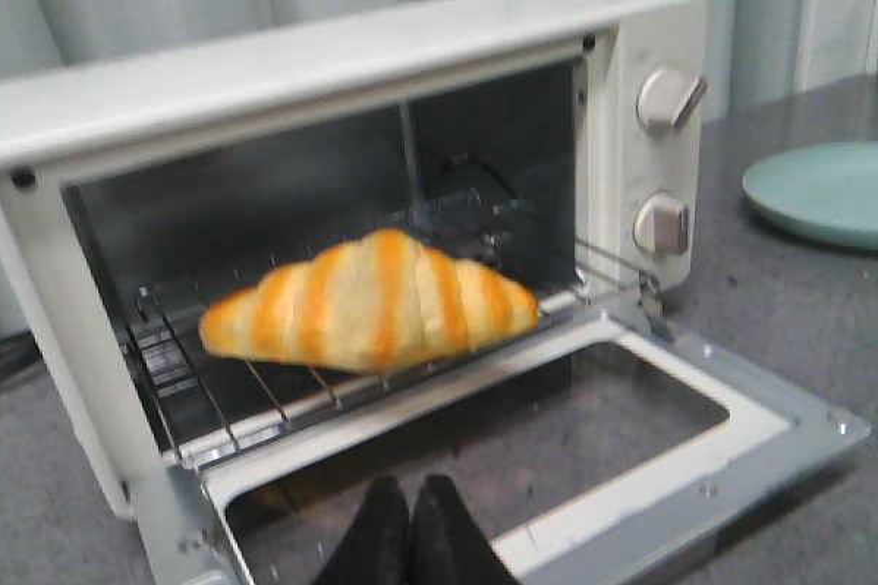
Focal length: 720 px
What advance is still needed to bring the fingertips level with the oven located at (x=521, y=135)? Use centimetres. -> Close to 34.1 centimetres.
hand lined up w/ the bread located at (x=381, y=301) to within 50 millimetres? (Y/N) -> Y
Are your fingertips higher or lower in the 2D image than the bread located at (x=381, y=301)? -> In the 2D image, the fingertips appear lower than the bread located at (x=381, y=301).
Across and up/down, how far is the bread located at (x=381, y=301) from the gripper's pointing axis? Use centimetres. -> You'd move 0.9 centimetres left and 2.9 centimetres down.
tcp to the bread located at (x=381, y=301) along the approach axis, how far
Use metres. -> That'd be 0.198 metres.
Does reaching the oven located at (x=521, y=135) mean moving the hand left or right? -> That's right.
